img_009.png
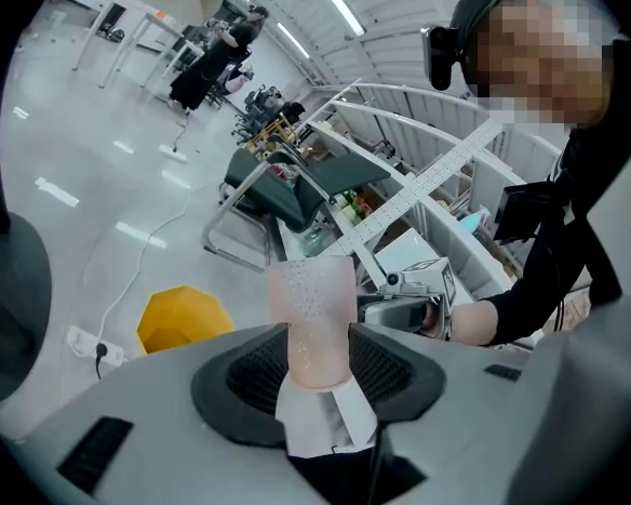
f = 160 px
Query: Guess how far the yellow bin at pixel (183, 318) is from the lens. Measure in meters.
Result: 0.424 m
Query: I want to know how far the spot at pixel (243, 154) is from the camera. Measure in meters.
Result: 0.815 m
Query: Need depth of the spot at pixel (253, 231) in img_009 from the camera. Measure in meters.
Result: 1.265 m
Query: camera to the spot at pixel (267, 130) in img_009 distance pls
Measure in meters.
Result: 1.961 m
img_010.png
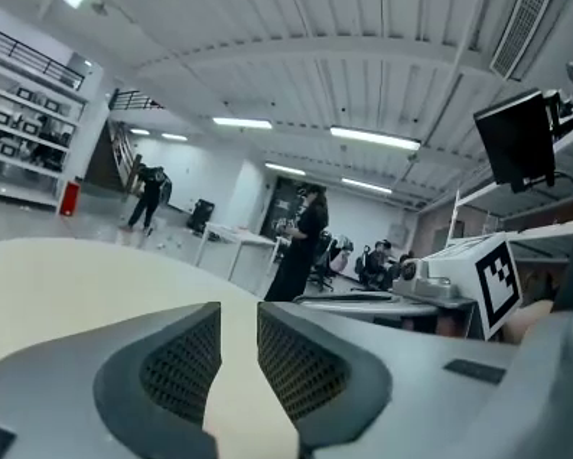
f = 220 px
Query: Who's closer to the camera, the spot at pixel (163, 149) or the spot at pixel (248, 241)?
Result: The spot at pixel (248, 241)
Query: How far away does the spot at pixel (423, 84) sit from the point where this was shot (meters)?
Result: 2.026 m
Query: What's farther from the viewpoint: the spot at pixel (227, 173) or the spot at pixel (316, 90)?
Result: The spot at pixel (227, 173)
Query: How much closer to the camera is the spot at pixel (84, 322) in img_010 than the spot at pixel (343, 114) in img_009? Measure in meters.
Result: 1.475 m
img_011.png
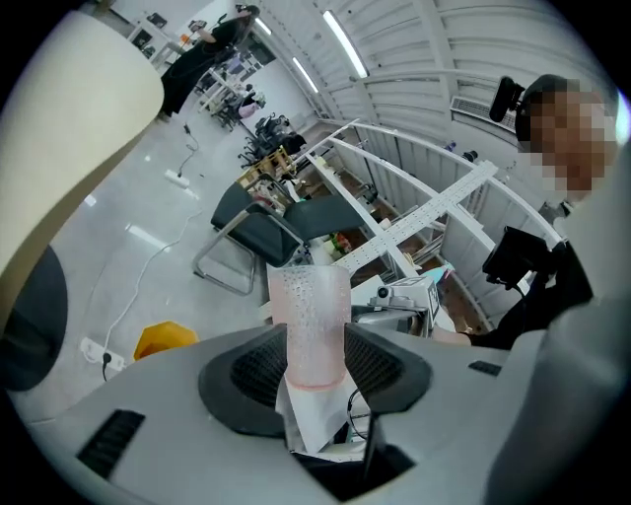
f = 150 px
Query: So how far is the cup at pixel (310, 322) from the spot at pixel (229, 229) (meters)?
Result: 0.669 m
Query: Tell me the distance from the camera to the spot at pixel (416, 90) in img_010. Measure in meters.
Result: 2.159 m
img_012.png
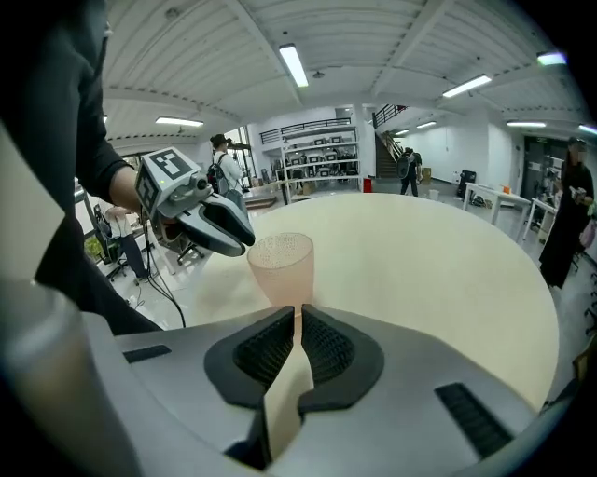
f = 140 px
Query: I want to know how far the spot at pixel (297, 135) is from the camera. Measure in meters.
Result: 3.268 m
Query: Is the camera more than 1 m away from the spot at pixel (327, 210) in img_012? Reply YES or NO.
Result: NO
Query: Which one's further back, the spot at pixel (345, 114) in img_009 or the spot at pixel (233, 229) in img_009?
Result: The spot at pixel (345, 114) in img_009
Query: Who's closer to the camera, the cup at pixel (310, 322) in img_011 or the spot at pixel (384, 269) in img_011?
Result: The cup at pixel (310, 322) in img_011
